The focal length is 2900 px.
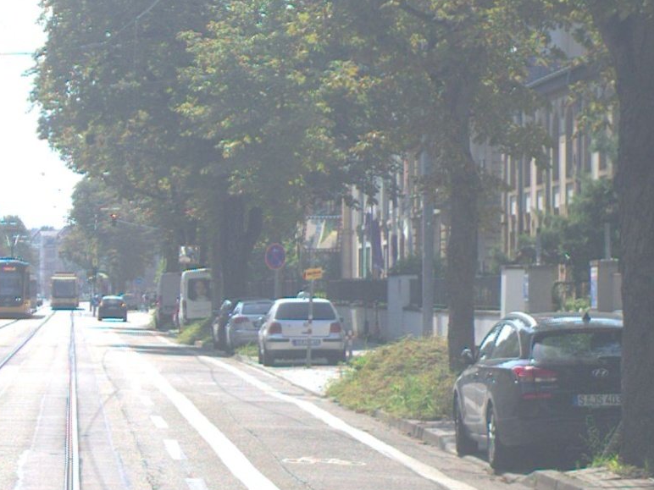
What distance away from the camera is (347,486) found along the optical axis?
23905mm

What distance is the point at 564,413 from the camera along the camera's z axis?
87.6 feet

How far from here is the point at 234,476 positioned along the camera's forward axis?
24.8 metres

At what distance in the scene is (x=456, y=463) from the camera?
28.4 meters

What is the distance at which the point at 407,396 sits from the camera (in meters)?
38.3

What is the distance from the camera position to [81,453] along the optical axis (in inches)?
1083

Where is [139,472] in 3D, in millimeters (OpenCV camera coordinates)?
(-1615, 1944, 24896)

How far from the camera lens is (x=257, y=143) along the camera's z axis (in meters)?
71.8

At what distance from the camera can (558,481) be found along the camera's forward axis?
25.1 metres

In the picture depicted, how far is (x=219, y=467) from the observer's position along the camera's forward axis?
25891 mm
